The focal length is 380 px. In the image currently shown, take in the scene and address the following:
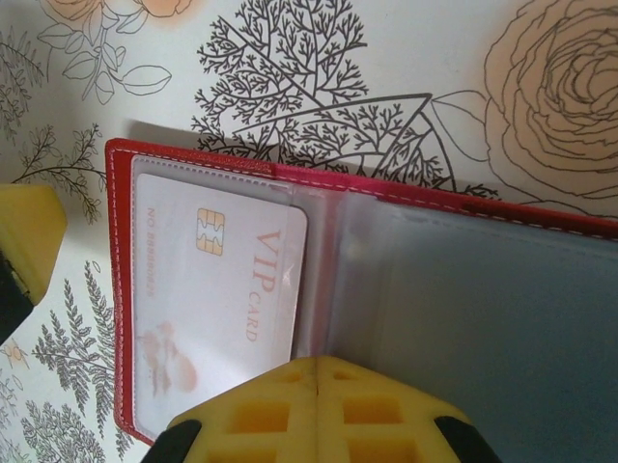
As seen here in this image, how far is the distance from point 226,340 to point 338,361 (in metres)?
0.04

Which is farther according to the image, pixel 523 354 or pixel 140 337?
pixel 140 337

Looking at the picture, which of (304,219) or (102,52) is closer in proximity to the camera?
(304,219)

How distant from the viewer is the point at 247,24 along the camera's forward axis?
0.09 metres

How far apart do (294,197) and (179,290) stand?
5.0cm

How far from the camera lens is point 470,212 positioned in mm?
74

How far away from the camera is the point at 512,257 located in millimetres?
72

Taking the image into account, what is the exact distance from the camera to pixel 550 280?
0.07 meters

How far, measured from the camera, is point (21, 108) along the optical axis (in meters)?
0.14

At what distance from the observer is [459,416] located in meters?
0.06

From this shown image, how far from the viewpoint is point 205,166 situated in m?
0.10

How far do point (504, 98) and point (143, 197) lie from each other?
9.7 cm

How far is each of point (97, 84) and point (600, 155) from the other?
0.14 metres

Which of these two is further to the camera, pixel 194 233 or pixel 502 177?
pixel 194 233

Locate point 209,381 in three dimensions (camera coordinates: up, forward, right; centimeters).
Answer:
(-4.6, 11.5, -3.1)

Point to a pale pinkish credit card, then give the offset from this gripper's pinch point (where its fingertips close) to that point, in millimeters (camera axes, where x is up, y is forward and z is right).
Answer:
(216,288), offset (19, 13, -28)

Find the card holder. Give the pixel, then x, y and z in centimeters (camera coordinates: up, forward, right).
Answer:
(121, 288), at (-1.9, 12.6, -6.4)

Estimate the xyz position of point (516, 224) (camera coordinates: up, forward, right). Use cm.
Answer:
(0.1, 7.1, 3.9)

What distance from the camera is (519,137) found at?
2.74 inches
